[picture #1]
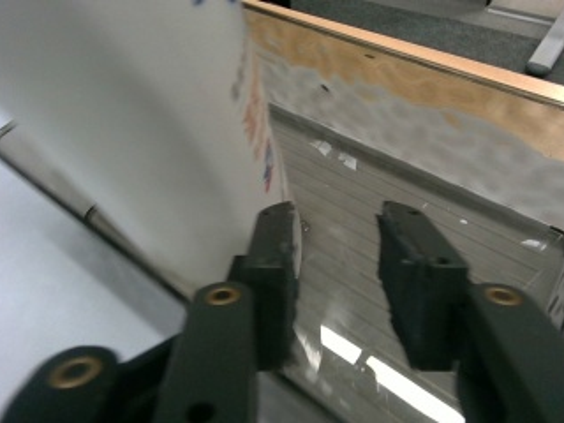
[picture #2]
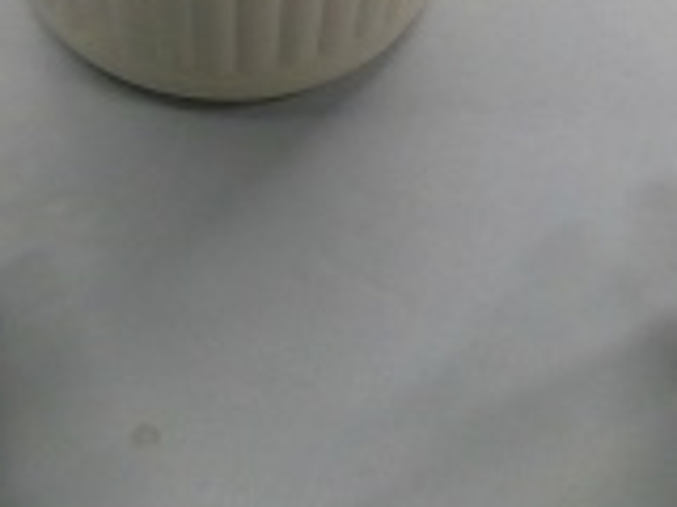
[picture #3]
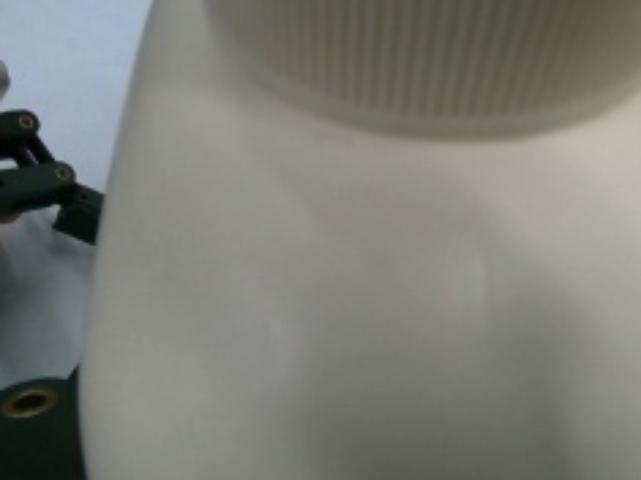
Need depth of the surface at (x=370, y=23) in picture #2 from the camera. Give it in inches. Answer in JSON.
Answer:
{"result_in": 4.4}
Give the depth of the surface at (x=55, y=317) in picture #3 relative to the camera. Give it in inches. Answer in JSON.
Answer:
{"result_in": 9.3}
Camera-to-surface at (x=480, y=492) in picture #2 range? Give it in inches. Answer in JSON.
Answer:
{"result_in": 3.8}
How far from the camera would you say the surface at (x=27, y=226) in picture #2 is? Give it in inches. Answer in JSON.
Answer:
{"result_in": 4.2}
